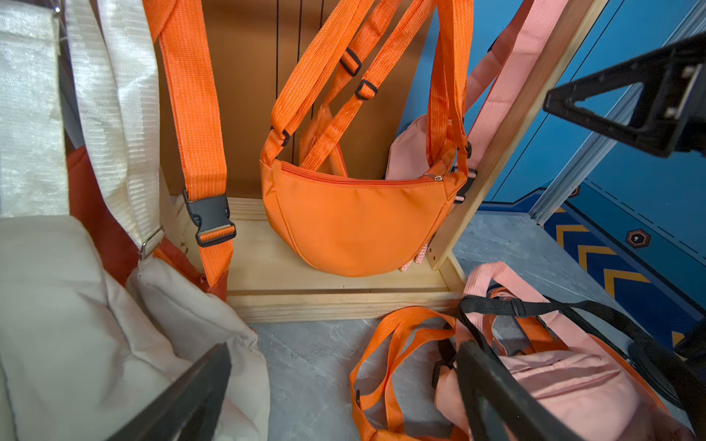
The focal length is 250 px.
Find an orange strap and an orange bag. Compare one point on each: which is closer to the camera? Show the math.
Orange strap: at (175, 17), depth ≈ 22.0 cm
Orange bag: at (356, 227), depth ≈ 39.2 cm
Depths: 22.0 < 39.2
Closer: orange strap
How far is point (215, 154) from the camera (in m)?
0.259
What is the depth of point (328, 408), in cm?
33.6
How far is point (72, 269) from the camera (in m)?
0.163
